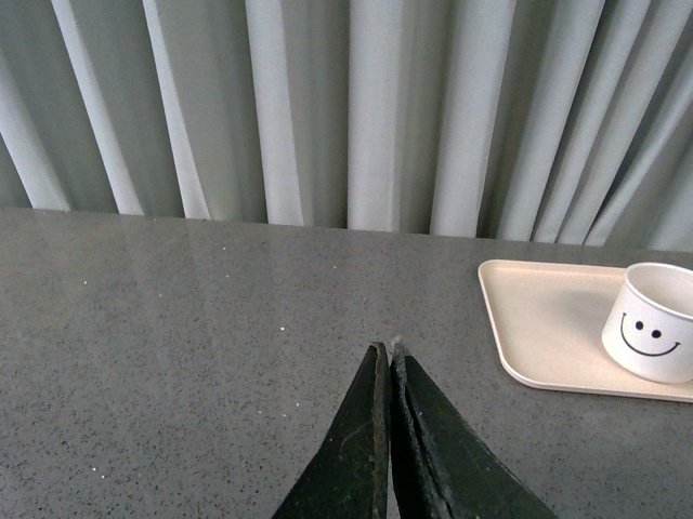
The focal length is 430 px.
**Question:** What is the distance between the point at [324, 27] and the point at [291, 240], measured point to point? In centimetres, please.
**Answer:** 30.1 cm

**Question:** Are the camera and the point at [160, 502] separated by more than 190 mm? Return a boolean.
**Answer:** true

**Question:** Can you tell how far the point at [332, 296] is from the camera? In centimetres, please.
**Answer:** Its depth is about 54.7 cm.

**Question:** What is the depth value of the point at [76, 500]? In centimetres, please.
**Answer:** It's about 32.0 cm away.

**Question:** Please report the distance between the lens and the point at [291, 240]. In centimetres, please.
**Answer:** Maybe 67.5 cm.

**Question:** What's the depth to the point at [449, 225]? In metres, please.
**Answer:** Somewhere near 0.684 m.

